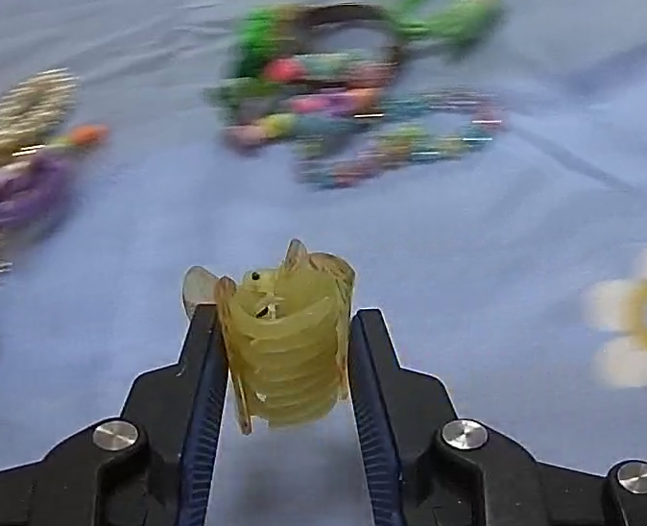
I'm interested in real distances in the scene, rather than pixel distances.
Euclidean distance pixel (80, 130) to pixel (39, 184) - 4.8 centimetres
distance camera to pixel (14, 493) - 7.0 centimetres
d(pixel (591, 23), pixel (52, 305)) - 25.6 centimetres
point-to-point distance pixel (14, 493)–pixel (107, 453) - 1.5 centimetres
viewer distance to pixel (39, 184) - 24.7 centimetres
